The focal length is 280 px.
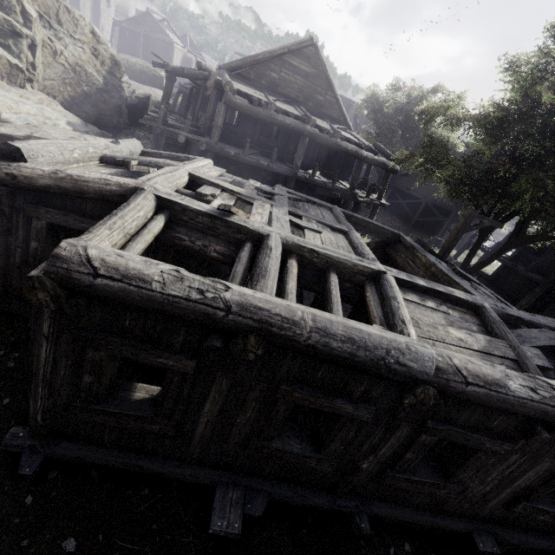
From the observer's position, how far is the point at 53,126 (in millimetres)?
10266

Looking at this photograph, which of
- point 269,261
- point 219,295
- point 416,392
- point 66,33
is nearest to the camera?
point 219,295

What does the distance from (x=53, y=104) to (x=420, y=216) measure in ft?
106

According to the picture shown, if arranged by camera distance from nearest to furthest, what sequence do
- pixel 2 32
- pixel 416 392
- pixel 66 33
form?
pixel 416 392
pixel 2 32
pixel 66 33

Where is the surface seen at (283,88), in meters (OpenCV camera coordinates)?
(0.31, -10.53, 15.42)

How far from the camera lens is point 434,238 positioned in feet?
78.5

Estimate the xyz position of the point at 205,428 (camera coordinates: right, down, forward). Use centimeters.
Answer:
(-100, 209, 384)

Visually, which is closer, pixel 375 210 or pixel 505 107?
pixel 505 107

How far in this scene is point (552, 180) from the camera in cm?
1102

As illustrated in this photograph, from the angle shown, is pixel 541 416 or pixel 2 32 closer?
pixel 541 416

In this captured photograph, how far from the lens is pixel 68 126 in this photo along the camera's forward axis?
11375 millimetres

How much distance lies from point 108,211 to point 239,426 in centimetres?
413

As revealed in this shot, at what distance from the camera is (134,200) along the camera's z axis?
4.21 meters

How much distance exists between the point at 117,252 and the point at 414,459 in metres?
4.83

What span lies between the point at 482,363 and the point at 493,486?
239cm

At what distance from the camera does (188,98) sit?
83.9ft

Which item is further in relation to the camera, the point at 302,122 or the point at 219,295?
the point at 302,122

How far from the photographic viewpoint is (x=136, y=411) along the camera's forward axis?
12.0 feet

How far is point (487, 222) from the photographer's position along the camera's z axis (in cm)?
1045

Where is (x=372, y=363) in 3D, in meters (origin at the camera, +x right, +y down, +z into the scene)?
(1.12, 1.02, 3.28)

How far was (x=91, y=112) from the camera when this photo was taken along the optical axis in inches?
634

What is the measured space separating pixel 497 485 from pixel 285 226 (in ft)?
18.1

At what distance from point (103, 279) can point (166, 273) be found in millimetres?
595
